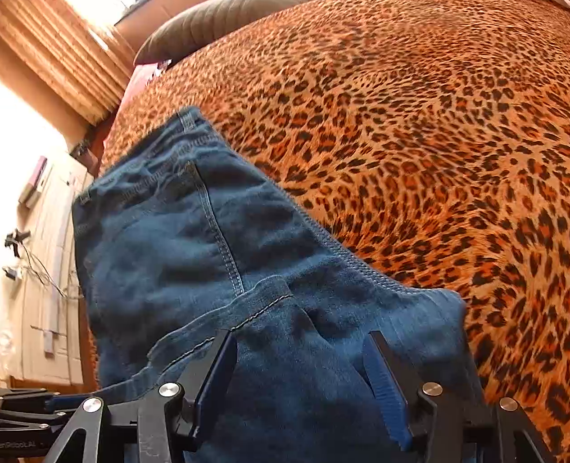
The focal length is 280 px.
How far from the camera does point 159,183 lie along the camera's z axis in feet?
0.729

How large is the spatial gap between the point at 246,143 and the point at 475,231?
0.668ft

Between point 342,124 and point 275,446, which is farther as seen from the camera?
point 342,124

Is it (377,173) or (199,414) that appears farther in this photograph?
(377,173)

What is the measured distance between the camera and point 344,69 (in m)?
0.252

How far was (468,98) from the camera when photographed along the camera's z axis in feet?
0.618

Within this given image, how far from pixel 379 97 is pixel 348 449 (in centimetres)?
26.2

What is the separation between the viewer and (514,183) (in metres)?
0.145

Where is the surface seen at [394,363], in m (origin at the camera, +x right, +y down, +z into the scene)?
(0.037, 0.044, 0.080)

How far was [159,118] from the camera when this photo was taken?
1.153ft

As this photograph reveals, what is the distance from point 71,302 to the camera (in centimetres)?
115.1

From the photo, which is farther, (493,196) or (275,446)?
(493,196)

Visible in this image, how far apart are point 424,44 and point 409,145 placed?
0.176m

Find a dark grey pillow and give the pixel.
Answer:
(223, 13)

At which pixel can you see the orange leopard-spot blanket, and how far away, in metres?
(448, 143), 0.177 metres

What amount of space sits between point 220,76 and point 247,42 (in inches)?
3.82

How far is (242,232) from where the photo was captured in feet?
0.571

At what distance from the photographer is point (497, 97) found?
178 millimetres

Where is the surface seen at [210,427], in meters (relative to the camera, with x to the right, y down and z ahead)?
(-0.024, 0.058, 0.066)
